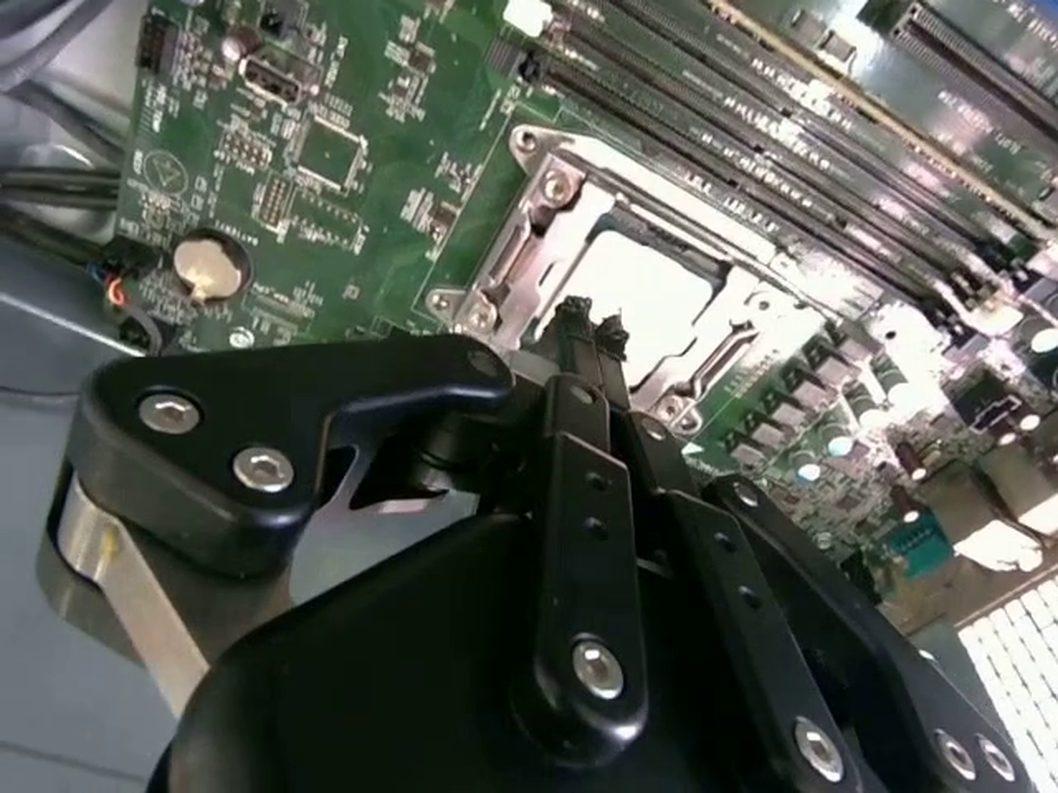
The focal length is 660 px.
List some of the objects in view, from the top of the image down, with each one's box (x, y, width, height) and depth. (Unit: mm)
1. green circuit board: [117, 0, 941, 545]; 177 mm
2. black cable: [7, 81, 115, 83]; 187 mm
3. black cable: [0, 167, 121, 21]; 195 mm
4. black cable: [0, 187, 117, 24]; 198 mm
5. black cable: [0, 205, 102, 61]; 215 mm
6. black cable: [119, 297, 46, 60]; 191 mm

